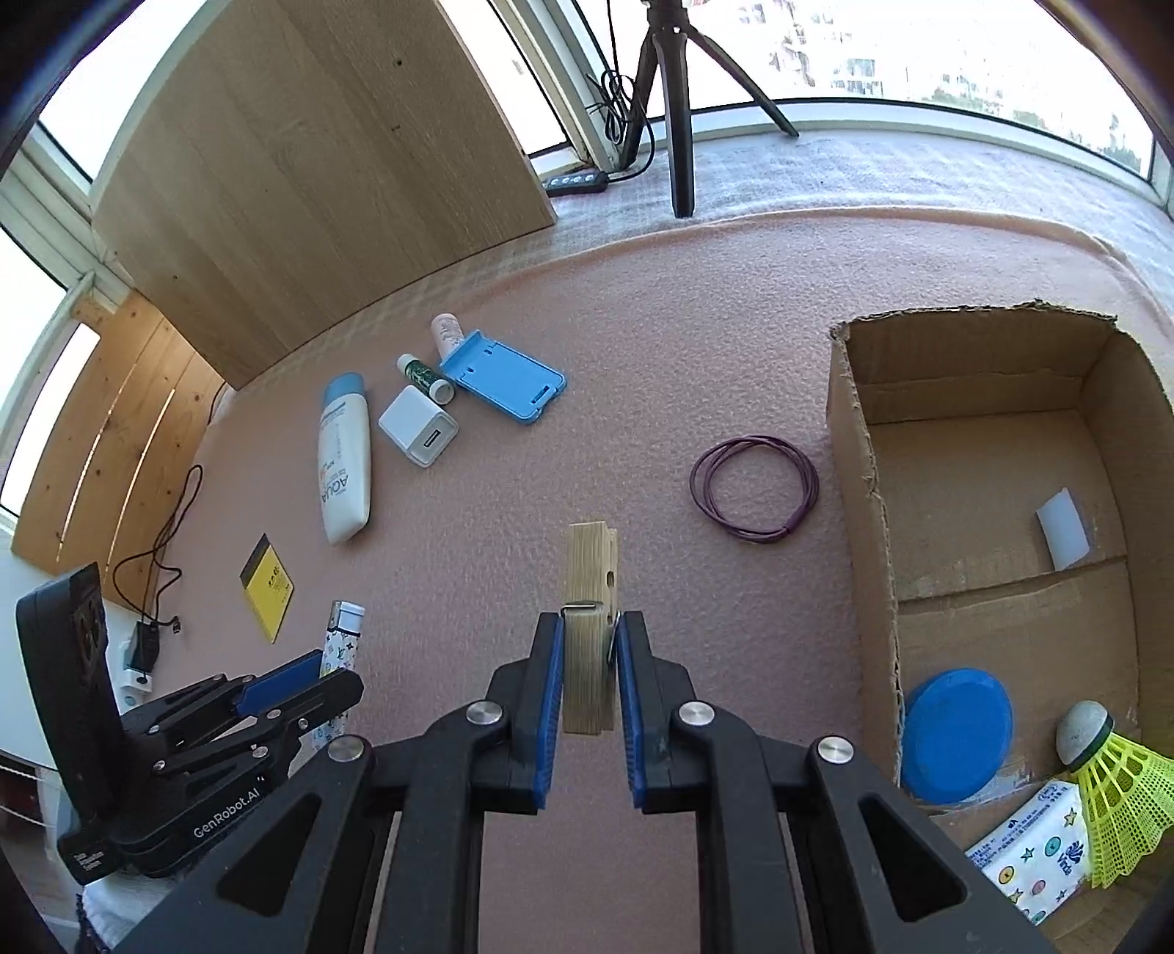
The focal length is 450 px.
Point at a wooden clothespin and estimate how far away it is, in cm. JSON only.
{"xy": [593, 544], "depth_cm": 12.8}
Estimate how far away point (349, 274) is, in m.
0.38
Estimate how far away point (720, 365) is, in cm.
21.5
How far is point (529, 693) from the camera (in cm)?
8.5
